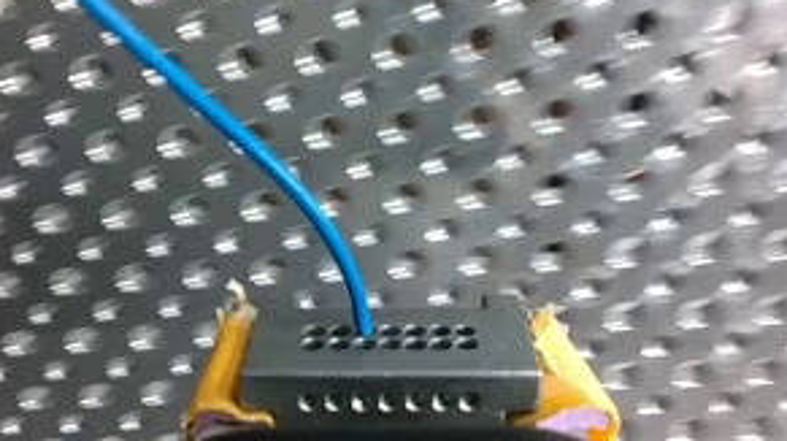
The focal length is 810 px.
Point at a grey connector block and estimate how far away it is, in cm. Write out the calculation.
Position in the image: (447, 372)
Endpoints: (244, 366), (536, 360)
Span in pixels = √((536 − 244)² + (366 − 360)²) = 292 px
Actual span ≈ 4.1 cm
Depth = focal length × actual span / span in pixels = 810 × 4.1 / 292 = 11.4 cm
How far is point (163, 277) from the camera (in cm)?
23.8
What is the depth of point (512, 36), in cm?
20.2
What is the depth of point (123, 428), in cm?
26.2
